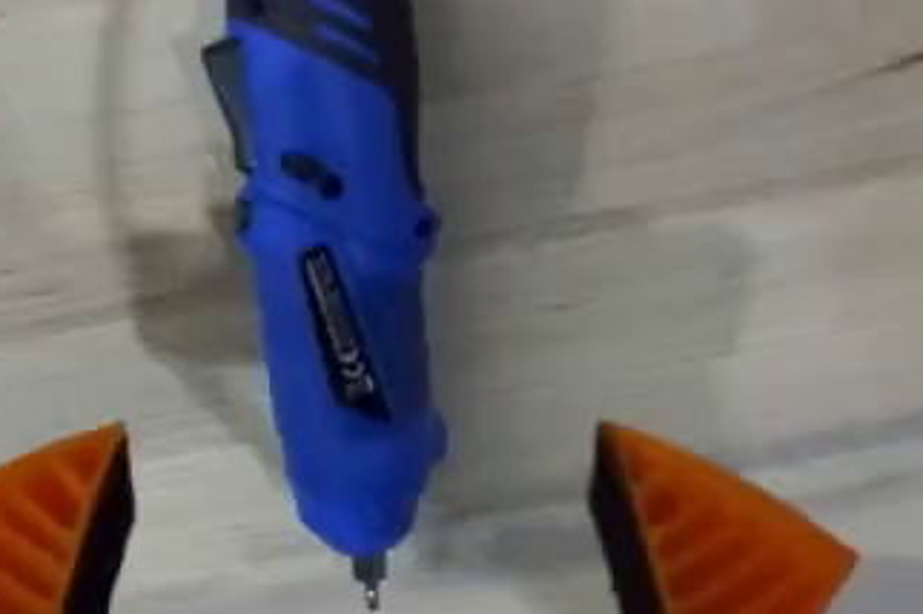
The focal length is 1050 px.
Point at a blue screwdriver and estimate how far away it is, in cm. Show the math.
Location: (311, 61)
Edge pixels: (252, 262), (434, 240)
Span in pixels = sqrt((434 - 252)**2 + (262 - 240)**2) = 183 px
Physical span ~ 5.0 cm
Depth = focal length * physical span / span in pixels = 1050 * 5.0 / 183 = 28.7 cm
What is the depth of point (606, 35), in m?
0.297
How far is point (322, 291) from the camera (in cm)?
27.7
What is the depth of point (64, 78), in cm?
29.7
